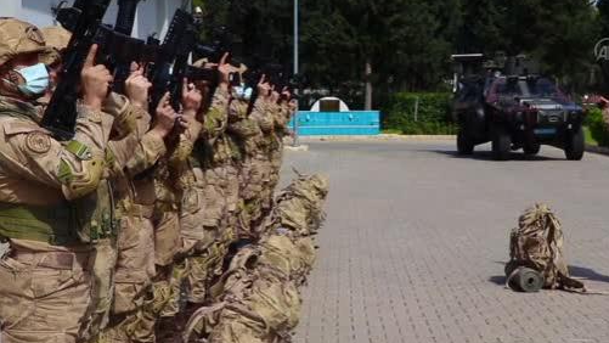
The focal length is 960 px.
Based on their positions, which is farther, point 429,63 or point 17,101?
point 429,63

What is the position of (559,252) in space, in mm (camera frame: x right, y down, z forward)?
(2131, 675, 7940)

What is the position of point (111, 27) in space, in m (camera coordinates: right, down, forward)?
(-0.82, -0.61, 4.12)

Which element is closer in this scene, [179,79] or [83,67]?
[83,67]

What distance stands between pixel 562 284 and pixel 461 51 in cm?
5002

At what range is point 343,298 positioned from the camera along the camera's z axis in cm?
766

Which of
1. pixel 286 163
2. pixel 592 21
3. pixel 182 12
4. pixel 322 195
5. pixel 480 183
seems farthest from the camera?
pixel 592 21

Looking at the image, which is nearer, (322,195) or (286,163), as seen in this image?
(322,195)

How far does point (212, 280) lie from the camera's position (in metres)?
7.02

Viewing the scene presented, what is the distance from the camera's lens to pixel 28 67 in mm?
3440

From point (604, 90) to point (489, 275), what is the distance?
196 centimetres

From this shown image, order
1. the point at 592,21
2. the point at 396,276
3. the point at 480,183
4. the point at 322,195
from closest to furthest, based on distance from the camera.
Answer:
the point at 396,276
the point at 322,195
the point at 480,183
the point at 592,21

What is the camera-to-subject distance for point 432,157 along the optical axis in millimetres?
24588

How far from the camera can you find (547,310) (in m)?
7.22

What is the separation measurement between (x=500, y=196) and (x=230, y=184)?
8.43 m

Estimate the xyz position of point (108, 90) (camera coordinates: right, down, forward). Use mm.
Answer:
(-730, -302, 3602)

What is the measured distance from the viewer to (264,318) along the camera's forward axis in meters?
4.52

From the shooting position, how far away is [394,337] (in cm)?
643

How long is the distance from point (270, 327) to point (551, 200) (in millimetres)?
10819

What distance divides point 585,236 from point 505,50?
1479 inches

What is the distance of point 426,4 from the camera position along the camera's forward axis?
4939 centimetres

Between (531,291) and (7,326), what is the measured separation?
5.36 metres

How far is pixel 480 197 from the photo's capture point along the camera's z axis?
1501 centimetres
